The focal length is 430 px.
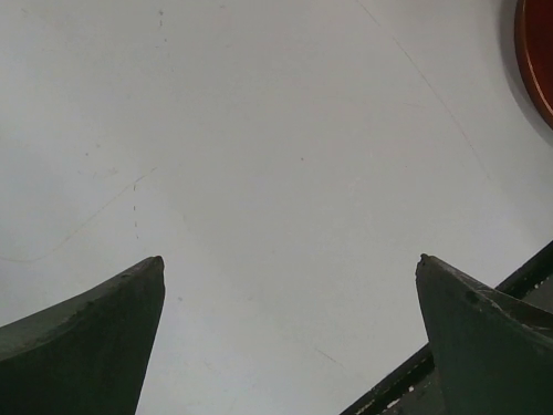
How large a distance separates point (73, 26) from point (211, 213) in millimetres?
214

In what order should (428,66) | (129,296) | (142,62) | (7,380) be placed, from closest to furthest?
(7,380) < (129,296) < (142,62) < (428,66)

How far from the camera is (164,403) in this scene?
0.418 meters

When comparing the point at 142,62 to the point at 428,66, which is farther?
the point at 428,66

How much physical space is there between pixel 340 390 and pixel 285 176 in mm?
224

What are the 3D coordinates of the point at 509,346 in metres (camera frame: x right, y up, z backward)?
(0.046, -0.027, -0.082)

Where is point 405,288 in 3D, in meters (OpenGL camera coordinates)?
(0.134, -0.083, -0.444)

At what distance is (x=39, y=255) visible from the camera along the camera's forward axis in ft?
1.328

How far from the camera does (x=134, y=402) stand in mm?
122

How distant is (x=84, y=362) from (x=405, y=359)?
1.352ft

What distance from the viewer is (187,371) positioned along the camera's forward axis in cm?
42.0

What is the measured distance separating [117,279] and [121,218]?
30.8 cm

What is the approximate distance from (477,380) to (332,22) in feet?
1.333

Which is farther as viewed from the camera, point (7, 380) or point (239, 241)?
point (239, 241)

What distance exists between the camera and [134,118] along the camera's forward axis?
0.413m

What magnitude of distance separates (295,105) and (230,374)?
0.273m

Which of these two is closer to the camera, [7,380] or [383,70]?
[7,380]

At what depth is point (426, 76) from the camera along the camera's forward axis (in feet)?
1.461

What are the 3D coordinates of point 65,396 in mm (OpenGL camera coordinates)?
(-42, -37, -86)

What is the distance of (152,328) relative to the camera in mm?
137

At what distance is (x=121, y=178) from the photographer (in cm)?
41.2

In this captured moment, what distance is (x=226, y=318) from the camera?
42.3 cm

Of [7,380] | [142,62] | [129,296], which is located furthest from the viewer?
[142,62]
